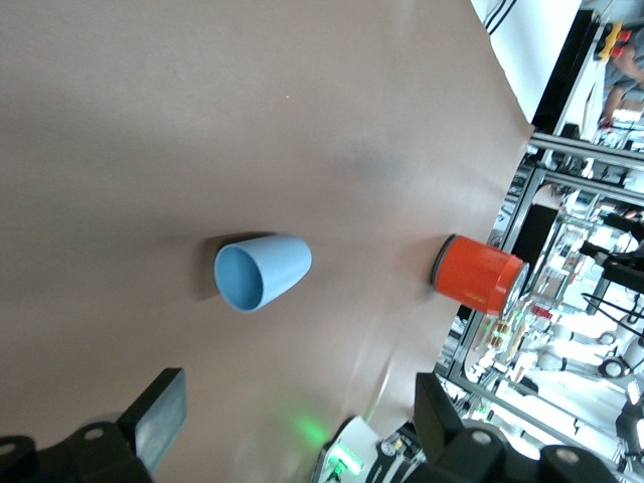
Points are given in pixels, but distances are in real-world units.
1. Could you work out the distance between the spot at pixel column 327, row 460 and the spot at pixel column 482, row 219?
approx. 34.7 inches
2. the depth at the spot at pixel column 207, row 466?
approx. 22.5 inches
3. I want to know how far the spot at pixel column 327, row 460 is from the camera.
approx. 36.6 inches
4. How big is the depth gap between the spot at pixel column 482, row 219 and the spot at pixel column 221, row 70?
approx. 37.0 inches
